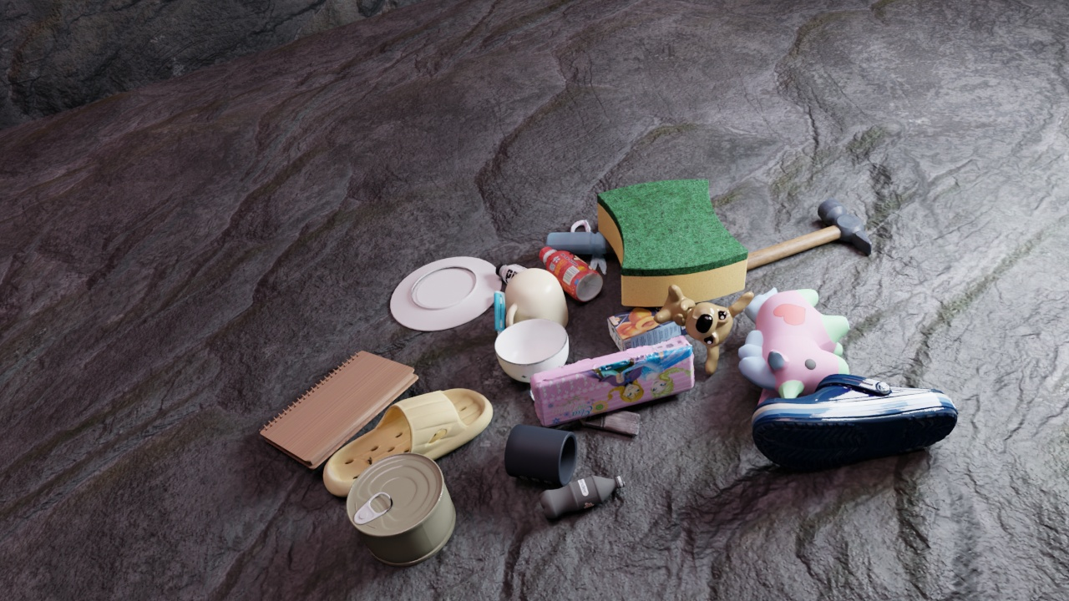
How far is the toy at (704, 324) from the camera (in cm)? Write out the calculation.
Endpoints: (749, 291), (707, 374)
True size ≈ 13.5 cm
Size in pixels = √((749 − 707)² + (374 − 291)²) = 93 px
Focal length ≈ 770 px
Depth = focal length × true size ÷ size in pixels = 770 × 13.5 ÷ 93 = 111.8 cm
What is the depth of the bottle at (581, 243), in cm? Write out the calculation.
Endpoints: (546, 243), (608, 245)
True size ≈ 11.2 cm
Size in pixels = √((608 − 546)² + (245 − 243)²) = 62 px
Depth = focal length × true size ÷ size in pixels = 770 × 11.2 ÷ 62 = 139.1 cm
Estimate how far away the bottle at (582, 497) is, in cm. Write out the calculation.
Endpoints: (542, 507), (622, 480)
True size ≈ 10.9 cm
Size in pixels = √((622 − 542)² + (507 − 480)²) = 84 px
Depth = focal length × true size ÷ size in pixels = 770 × 10.9 ÷ 84 = 99.9 cm
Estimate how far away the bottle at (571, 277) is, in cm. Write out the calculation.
Endpoints: (540, 249), (597, 294)
True size ≈ 12.6 cm
Size in pixels = √((597 − 540)² + (294 − 249)²) = 73 px
Depth = focal length × true size ÷ size in pixels = 770 × 12.6 ÷ 73 = 132.9 cm
